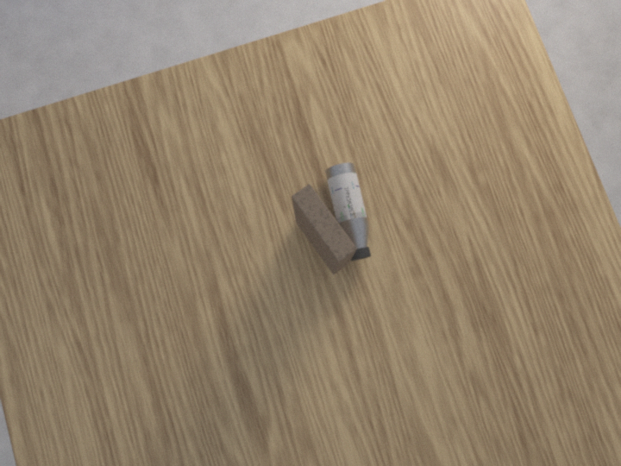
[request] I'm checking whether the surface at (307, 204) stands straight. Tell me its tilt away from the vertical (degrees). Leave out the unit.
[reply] 90
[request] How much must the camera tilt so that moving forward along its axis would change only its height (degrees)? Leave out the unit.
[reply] 9
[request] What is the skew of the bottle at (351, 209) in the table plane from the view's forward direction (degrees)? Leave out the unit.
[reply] 11
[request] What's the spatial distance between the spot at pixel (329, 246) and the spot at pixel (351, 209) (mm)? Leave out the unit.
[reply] 156
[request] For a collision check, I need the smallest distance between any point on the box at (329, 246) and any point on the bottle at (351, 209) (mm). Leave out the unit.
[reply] 4
